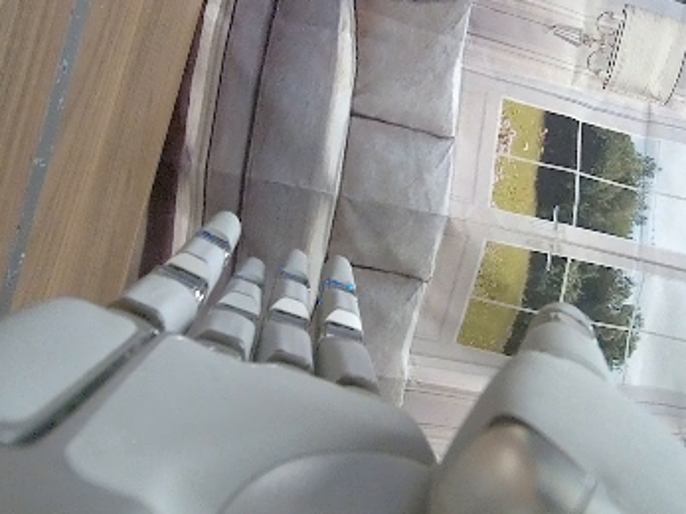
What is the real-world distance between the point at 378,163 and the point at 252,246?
0.192 meters

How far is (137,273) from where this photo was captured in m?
0.574

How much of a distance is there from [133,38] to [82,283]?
210 millimetres

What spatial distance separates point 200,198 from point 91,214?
16.6cm

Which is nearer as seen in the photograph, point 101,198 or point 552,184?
point 101,198

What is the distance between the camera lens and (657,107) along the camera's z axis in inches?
24.79

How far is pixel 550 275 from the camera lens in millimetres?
585

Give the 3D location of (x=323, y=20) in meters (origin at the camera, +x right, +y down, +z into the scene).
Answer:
(-0.023, -0.281, 0.573)

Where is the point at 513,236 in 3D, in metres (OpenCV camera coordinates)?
(0.230, -0.026, 0.579)

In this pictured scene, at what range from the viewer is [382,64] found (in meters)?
0.579

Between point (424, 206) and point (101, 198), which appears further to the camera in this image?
point (424, 206)

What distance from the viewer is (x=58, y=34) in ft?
0.953

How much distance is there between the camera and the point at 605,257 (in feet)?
1.962

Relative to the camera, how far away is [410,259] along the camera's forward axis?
23.11 inches

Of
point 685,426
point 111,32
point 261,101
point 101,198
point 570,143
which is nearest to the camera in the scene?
point 111,32

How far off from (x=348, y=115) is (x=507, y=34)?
0.254 m

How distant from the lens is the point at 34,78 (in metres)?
0.279

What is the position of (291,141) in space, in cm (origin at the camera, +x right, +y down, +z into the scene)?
(-6.2, -13.3, 55.6)

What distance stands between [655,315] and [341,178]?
49.6cm

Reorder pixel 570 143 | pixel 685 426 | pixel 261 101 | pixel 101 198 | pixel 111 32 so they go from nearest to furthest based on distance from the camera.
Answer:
pixel 111 32
pixel 101 198
pixel 261 101
pixel 570 143
pixel 685 426

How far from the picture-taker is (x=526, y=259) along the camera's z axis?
1.903ft

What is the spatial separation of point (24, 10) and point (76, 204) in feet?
0.502

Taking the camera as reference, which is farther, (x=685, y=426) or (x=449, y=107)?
(x=685, y=426)
